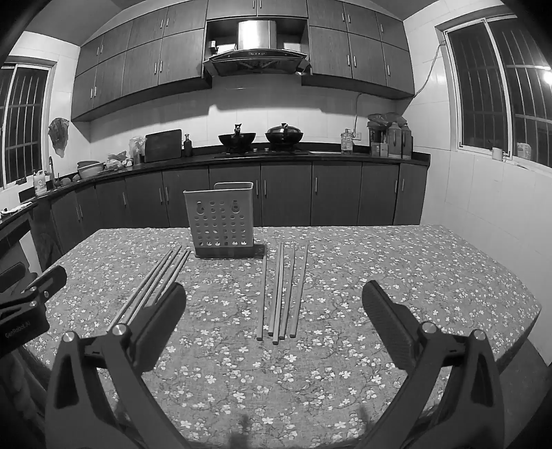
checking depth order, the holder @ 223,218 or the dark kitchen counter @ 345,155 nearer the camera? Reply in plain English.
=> The holder is in front.
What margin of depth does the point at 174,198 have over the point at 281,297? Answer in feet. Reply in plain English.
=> It's 3.9 feet farther away.
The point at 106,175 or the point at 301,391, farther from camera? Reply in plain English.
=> the point at 106,175
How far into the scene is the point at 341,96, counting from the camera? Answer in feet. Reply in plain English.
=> 6.0 feet from the camera.
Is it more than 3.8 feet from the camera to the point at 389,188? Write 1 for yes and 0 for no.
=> 1
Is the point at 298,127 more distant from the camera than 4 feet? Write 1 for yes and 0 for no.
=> 1
